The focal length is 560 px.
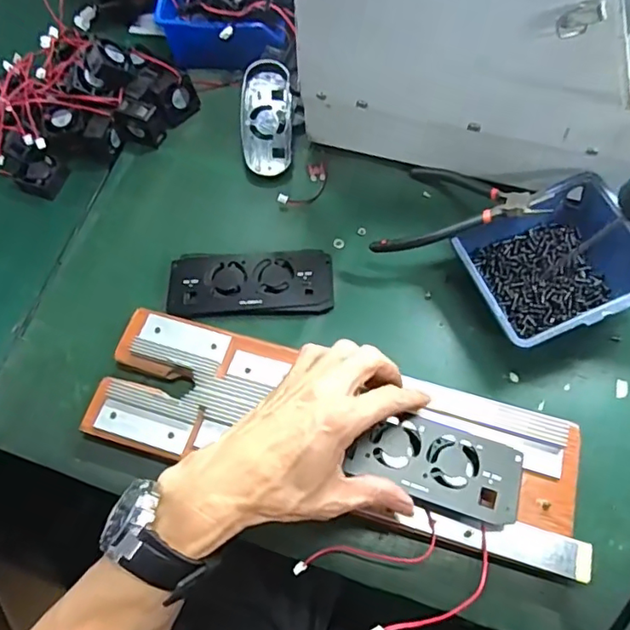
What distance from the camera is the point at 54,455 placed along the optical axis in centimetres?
44.3

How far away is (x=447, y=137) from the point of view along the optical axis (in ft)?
1.64

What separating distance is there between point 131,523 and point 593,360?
0.39 metres

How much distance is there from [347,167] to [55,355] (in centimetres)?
33.1

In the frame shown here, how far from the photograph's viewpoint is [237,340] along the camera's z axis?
1.535ft

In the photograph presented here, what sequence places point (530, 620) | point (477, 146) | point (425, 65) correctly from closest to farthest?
1. point (530, 620)
2. point (425, 65)
3. point (477, 146)

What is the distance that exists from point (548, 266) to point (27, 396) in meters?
0.47

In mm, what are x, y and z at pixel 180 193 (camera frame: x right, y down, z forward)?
(-135, -123, 565)

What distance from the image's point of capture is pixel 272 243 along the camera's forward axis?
1.729 ft

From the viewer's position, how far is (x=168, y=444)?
17.01 inches

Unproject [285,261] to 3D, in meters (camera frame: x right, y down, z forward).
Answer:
(-0.027, -0.049, 0.512)

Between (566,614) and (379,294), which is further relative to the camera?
(379,294)

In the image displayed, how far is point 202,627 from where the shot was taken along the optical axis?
47.0 cm

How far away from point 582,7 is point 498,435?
0.996ft

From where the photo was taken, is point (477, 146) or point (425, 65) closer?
point (425, 65)

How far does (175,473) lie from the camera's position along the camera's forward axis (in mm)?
348

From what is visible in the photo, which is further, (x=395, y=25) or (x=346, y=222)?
(x=346, y=222)

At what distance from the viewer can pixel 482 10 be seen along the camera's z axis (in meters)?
0.39

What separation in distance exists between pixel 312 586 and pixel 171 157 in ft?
1.46

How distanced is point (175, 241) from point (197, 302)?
3.28 inches

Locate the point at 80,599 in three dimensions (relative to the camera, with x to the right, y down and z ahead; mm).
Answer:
(-139, 169, 331)

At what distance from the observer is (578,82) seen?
16.12 inches

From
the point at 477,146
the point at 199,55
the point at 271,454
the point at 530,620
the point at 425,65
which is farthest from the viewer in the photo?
the point at 199,55
